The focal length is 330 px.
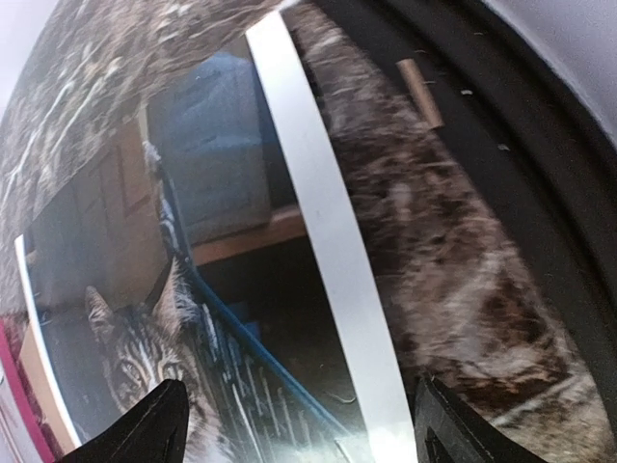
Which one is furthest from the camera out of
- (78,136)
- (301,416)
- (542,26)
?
(78,136)

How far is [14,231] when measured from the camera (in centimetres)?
25.3

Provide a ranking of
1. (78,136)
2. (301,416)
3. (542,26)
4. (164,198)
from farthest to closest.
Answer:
(78,136), (164,198), (301,416), (542,26)

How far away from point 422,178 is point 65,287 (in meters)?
0.231

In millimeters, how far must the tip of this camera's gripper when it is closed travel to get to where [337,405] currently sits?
19

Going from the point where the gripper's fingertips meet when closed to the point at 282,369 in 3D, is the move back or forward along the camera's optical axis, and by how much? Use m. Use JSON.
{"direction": "forward", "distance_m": 0.019}

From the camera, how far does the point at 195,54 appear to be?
0.442 ft

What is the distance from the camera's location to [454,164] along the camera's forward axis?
0.299 ft

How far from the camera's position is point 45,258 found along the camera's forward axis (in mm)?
207

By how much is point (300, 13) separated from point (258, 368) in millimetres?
140

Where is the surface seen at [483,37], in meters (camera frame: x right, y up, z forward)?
(0.059, 0.063, 0.082)

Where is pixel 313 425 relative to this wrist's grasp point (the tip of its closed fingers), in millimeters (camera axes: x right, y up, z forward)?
(5, -19, 14)

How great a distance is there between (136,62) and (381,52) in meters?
0.138

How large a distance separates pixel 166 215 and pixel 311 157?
0.072 m

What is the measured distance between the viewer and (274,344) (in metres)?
0.114

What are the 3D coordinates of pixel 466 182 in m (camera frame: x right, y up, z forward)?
(0.050, 0.015, 0.090)

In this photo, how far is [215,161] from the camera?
12.7cm

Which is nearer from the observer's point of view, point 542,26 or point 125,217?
point 542,26

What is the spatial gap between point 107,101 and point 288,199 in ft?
0.470

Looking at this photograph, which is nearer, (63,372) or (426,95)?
(426,95)

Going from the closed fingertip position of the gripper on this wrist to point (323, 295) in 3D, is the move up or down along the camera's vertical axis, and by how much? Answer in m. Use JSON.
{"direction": "up", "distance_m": 0.031}

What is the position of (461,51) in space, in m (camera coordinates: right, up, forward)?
(0.052, 0.058, 0.086)

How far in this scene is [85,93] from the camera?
182 mm

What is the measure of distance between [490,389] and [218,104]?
0.146 metres

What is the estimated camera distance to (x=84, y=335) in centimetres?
17.9

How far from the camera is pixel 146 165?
147 mm

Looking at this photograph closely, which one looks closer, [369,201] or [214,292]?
[369,201]
